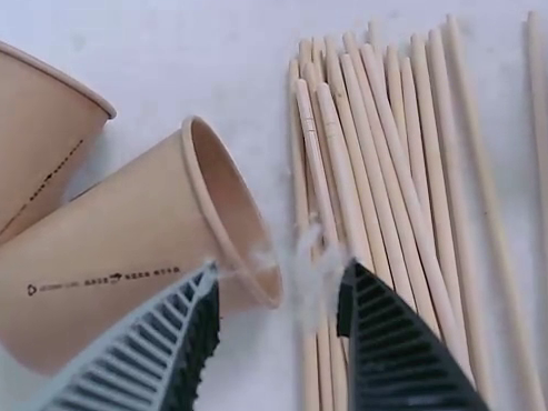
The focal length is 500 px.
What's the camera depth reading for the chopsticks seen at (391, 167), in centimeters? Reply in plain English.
20.3 centimetres or so.

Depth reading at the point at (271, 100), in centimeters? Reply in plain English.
Roughly 21.7 centimetres from the viewpoint.

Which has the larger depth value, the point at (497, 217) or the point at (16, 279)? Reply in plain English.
Probably the point at (497, 217).

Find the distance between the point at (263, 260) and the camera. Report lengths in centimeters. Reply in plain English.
I'd say 19.3 centimetres.

